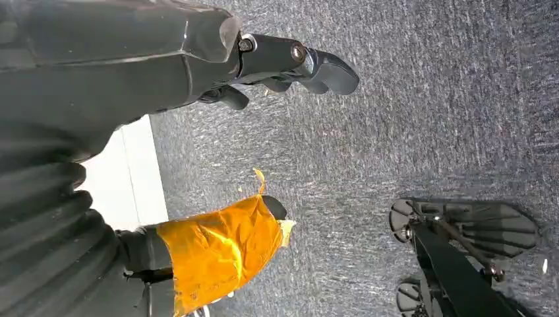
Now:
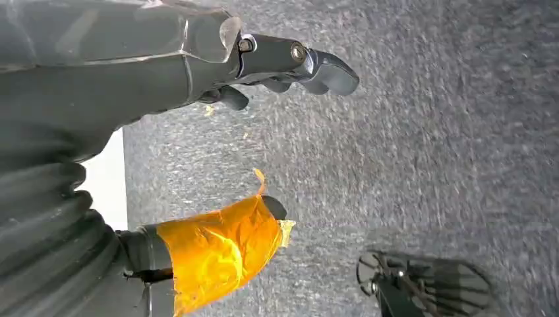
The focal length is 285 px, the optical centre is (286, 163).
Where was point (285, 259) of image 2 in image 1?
[316, 212]
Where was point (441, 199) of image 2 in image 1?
[481, 138]
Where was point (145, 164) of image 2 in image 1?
[172, 132]
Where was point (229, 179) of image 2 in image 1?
[254, 138]
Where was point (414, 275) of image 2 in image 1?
[451, 219]
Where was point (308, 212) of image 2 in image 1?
[337, 165]
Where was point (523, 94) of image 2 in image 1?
out of view
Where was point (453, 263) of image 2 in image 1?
[495, 204]
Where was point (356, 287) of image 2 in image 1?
[390, 235]
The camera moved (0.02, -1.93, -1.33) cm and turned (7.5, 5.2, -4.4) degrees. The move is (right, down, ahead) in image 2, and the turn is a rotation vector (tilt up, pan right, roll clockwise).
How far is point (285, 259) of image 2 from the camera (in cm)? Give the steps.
In image 1: (316, 212)
Lens distortion: small
With the camera's turn undone = (316, 212) rotated by (-7.5, -5.2, 4.4) degrees = (285, 252)
Parallax in y = 252 - 259 = -7 px, too small to triangulate
Estimated depth ~ 68.6 cm
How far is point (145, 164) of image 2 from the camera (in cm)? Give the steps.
In image 1: (172, 132)
Lens distortion: small
With the camera's turn undone = (172, 132) rotated by (-7.5, -5.2, 4.4) degrees = (143, 159)
Parallax in y = 159 - 164 = -5 px, too small to triangulate
Estimated depth ~ 102.8 cm
